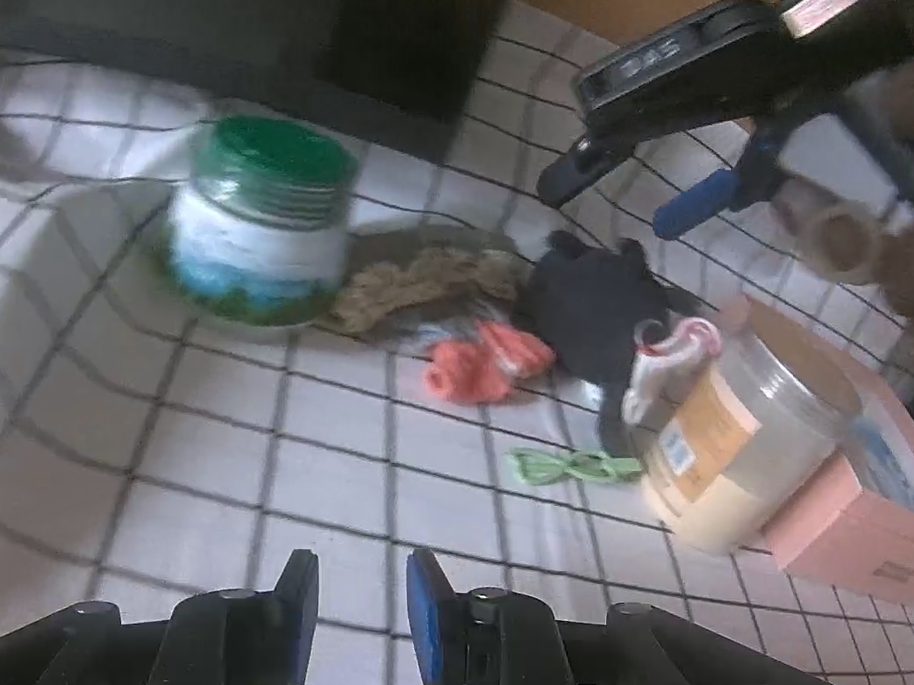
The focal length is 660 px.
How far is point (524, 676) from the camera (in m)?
0.07
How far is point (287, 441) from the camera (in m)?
0.26
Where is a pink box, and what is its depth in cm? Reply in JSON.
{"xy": [881, 524], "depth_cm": 27.1}
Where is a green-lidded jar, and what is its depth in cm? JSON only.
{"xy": [258, 224], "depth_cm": 25.1}
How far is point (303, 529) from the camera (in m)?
0.23
